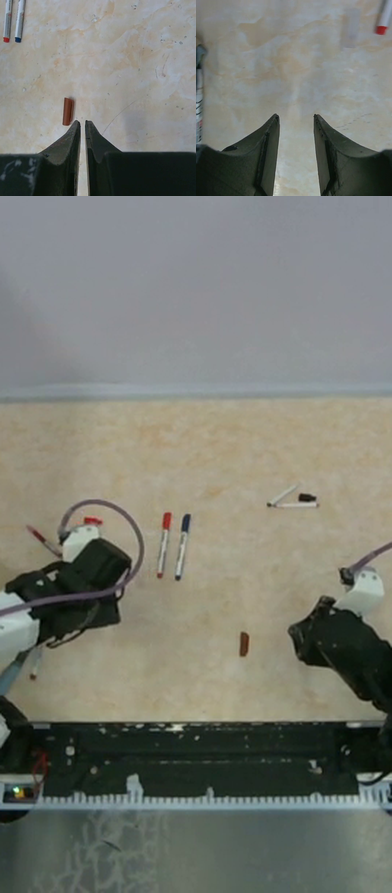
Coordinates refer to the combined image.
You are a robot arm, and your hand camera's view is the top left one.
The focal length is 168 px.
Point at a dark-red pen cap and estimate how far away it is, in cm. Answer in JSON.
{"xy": [68, 111], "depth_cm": 25.2}
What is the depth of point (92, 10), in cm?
24.4
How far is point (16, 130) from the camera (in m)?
0.314
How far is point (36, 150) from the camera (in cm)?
29.0
